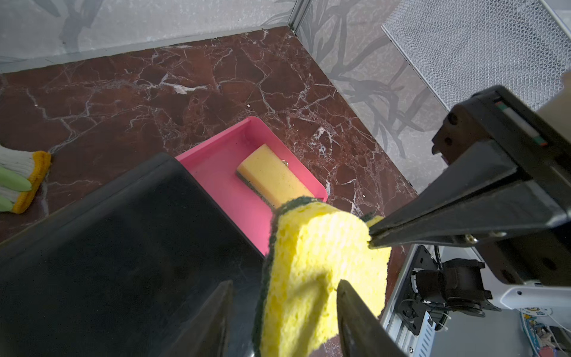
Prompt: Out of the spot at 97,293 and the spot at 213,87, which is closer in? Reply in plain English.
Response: Of the spot at 97,293 and the spot at 213,87, the camera is closer to the spot at 97,293.

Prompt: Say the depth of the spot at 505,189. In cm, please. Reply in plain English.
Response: The photo places the spot at 505,189 at a depth of 9.9 cm.

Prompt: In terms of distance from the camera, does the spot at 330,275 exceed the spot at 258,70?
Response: No

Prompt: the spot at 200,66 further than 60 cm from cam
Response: No

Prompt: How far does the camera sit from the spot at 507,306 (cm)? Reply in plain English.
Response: The camera is separated from the spot at 507,306 by 33.6 cm.

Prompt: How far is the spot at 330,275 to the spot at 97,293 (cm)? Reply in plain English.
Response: The segment joining the spot at 330,275 and the spot at 97,293 has a length of 14.0 cm.

